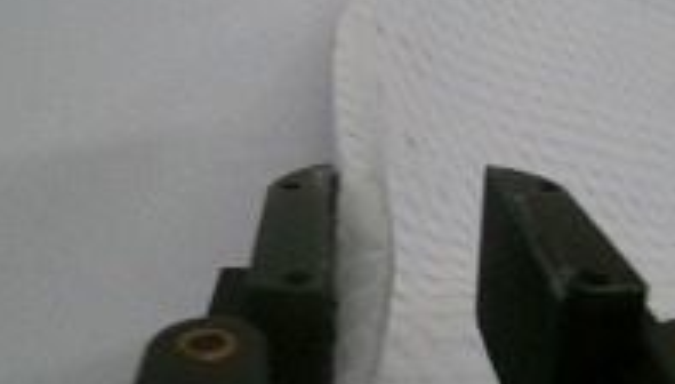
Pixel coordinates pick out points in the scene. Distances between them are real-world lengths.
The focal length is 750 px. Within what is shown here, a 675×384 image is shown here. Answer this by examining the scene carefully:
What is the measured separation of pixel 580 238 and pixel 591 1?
0.163 metres

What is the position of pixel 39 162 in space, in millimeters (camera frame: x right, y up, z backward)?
(-60, 6, -149)

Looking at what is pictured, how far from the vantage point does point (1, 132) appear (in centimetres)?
14.9

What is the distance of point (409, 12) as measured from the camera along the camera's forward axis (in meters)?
0.199

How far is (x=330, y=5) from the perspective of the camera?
0.643 feet

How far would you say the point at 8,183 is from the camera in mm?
145

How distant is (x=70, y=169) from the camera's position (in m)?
0.151

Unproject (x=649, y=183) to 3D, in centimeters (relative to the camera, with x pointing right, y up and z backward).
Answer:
(9.0, 0.2, -21.4)

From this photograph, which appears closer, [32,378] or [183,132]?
[32,378]

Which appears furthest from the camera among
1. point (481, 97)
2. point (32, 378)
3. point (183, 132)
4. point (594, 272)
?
point (481, 97)

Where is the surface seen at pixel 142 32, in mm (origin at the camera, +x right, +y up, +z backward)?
(-44, 36, -171)

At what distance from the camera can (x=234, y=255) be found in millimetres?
157

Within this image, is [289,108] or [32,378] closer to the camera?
[32,378]

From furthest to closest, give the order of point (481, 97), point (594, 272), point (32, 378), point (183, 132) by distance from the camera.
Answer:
point (481, 97), point (183, 132), point (32, 378), point (594, 272)

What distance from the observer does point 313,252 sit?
85 mm

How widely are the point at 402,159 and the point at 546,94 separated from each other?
5.6 cm

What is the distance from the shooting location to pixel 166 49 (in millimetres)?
171

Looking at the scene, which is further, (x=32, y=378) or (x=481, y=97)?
(x=481, y=97)

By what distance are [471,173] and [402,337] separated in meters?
0.049

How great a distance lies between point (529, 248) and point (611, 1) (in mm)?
171

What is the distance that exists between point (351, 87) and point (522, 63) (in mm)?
58

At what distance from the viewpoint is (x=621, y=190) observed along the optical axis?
0.682ft

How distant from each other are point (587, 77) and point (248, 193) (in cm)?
11.4
